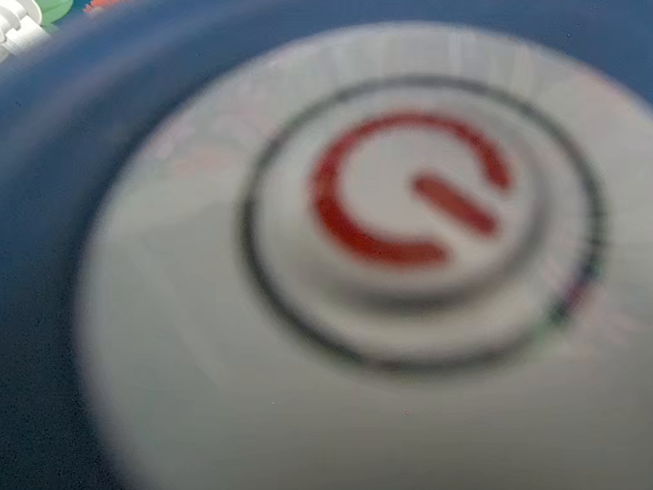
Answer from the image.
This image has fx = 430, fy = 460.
Prompt: What depth would a depth sensor at the camera report for point (255,480)? A rough figure will do.
Response: 3 inches

Prompt: How much distance separates the camera from point (80,3)? A rough figure will do.
Response: 17 inches

Prompt: depth from camera for point (239,471)
A rough figure will do.
Response: 3 inches

Prompt: How far back from the lens is point (261,437)? A rough figure will do.
Response: 3 inches

Prompt: How far from point (545,458) is point (255,480)? A rough figure will do.
Response: 2 inches

Prompt: More than 5 inches between the camera and point (553,485)? Yes or no?
Response: No

Prompt: Need depth of point (563,458) from the camera. A rough figure will do.
Response: 3 inches

